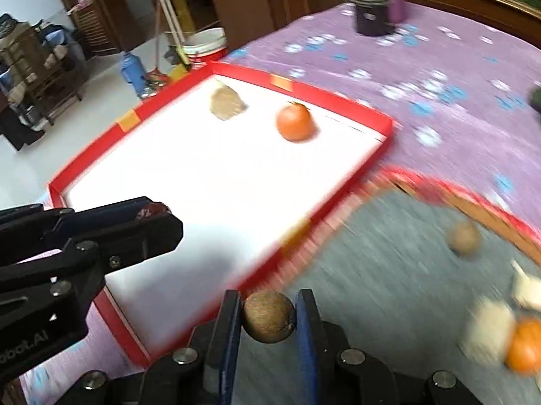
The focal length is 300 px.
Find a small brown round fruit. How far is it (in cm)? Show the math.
Location: (268, 311)
Edge pixels: (268, 291), (269, 343)
Size in pixels = sqrt((269 - 268)^2 + (343 - 291)^2) = 52 px
Real size: about 2.0 cm
Depth = focal length * real size / size in pixels = 300 * 2.0 / 52 = 11.5 cm
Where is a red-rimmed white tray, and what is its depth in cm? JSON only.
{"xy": [246, 191], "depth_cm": 24.0}
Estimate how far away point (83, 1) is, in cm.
254.6
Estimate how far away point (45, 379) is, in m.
0.168
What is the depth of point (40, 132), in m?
2.229
